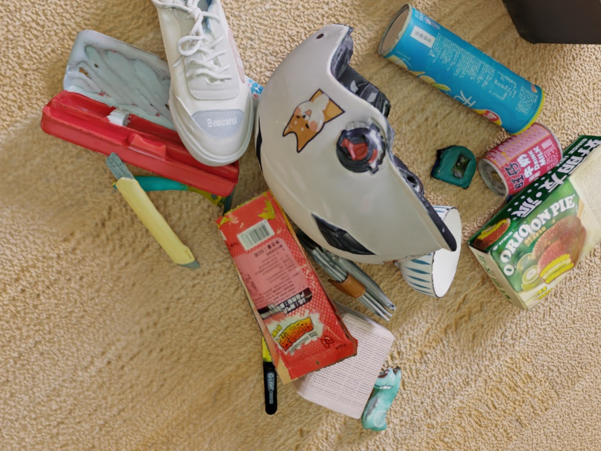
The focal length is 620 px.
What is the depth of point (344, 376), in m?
0.730
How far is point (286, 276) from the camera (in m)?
0.665
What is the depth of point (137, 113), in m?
0.605
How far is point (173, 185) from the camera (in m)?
0.693
